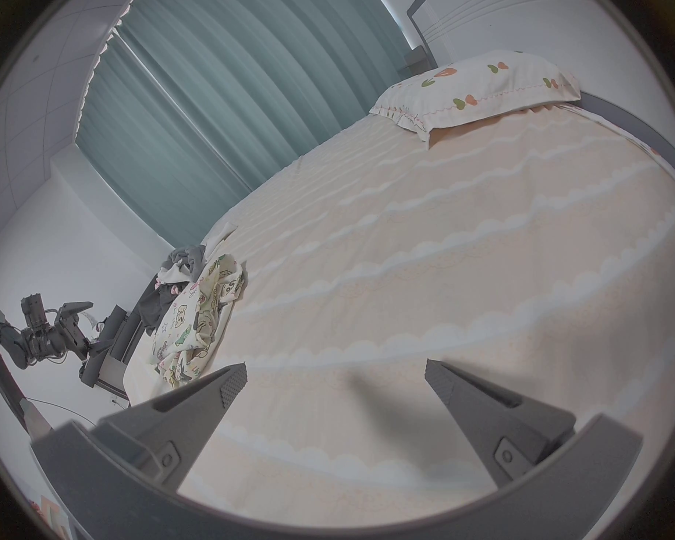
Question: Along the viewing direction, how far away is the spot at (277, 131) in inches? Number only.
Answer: 47.5

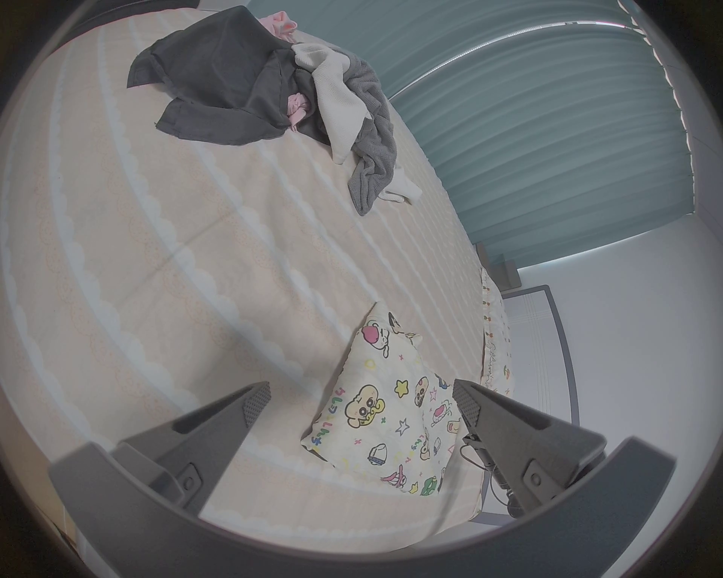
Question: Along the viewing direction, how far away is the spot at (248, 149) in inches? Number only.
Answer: 7.3

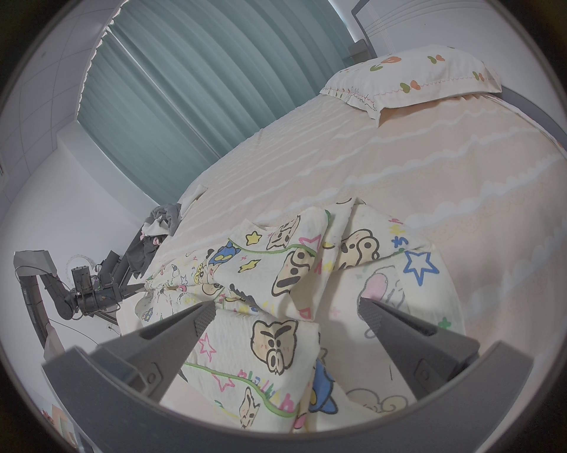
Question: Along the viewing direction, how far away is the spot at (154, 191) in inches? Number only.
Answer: 78.3

